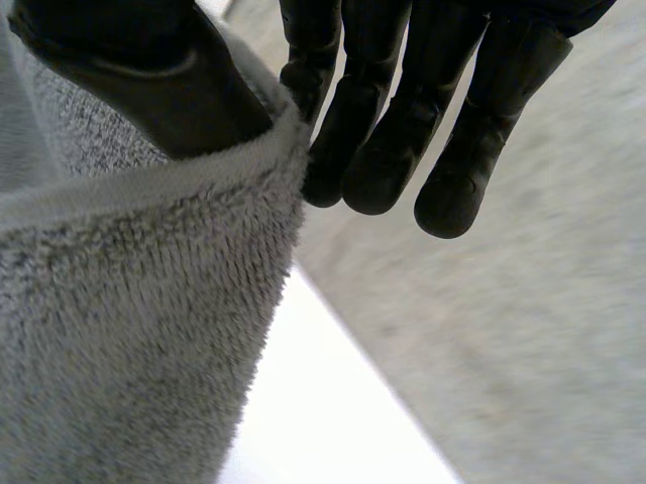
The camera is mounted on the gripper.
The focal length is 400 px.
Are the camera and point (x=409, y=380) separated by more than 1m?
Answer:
no
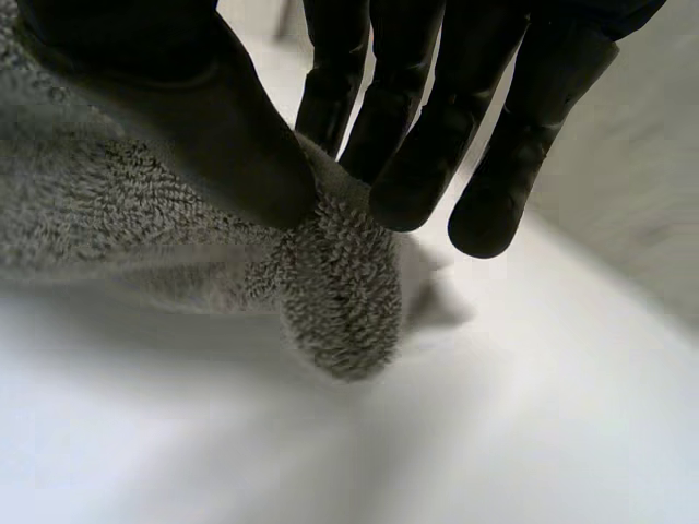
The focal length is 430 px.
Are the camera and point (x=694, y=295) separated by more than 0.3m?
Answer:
yes
